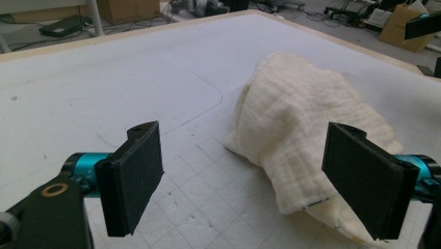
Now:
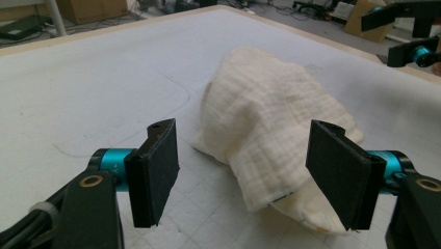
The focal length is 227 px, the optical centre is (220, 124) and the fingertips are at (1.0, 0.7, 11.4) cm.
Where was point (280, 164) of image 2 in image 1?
[317, 169]
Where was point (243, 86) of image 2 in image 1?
[282, 90]
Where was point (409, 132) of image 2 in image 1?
out of view
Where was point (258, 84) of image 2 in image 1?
[297, 89]
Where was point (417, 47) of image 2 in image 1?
out of view
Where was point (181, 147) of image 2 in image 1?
[213, 147]
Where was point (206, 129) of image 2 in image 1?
[242, 130]
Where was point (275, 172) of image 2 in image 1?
[311, 177]
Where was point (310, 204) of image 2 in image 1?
[346, 212]
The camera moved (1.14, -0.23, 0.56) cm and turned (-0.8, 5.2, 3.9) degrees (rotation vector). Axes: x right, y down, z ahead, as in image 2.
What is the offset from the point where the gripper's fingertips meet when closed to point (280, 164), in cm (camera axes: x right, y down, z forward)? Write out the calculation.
Match in image 1: (317, 169)
Lens distortion: small
Without the rotation = (317, 169) rotated by (0.8, -5.2, -3.9) degrees = (296, 158)
Disparity in x = 296 - 280 = 16 px
Pixels from centre = 296 - 220 = 76 px
Depth = (focal length · move right - pixels from centre · move ahead) / disparity = (227 · 1.14 - 76 · 0.56) / 16 = (258.78 - 42.56) / 16 = 216.22 / 16 = 13.5 cm
Right of the camera = (x - centre x) · depth / focal length = (280 - 220) · 13.5 / 227 = 3.6 cm
Down from the camera = (y - centre y) · depth / focal length = (164 - 124) · 13.5 / 227 = 2.4 cm
From the fingertips = (right, down, depth) - fingertips = (3.6, 2.4, 13.5) - (1.0, 0.7, 11.4) = (2.6, 1.7, 2.1) cm
Between the fingers? no
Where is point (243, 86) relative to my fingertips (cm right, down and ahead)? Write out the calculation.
Match in image 1: (282, 90)
Lens distortion: small
Without the rotation = (282, 90) rotated by (0.8, -5.2, -3.9) degrees = (258, 84)
Disparity in x = 258 - 243 = 15 px
Pixels from centre = 258 - 220 = 38 px
Depth = (focal length · move right - pixels from centre · move ahead) / disparity = (227 · 1.14 - 38 · 0.56) / 15 = (258.78 - 21.28) / 15 = 237.5 / 15 = 15.8 cm
Right of the camera = (x - centre x) · depth / focal length = (243 - 220) · 15.8 / 227 = 1.6 cm
Down from the camera = (y - centre y) · depth / focal length = (86 - 124) · 15.8 / 227 = -2.6 cm
From the fingertips = (right, down, depth) - fingertips = (1.6, -2.6, 15.8) - (1.0, 0.7, 11.4) = (0.6, -3.3, 4.4) cm
Between the fingers? no
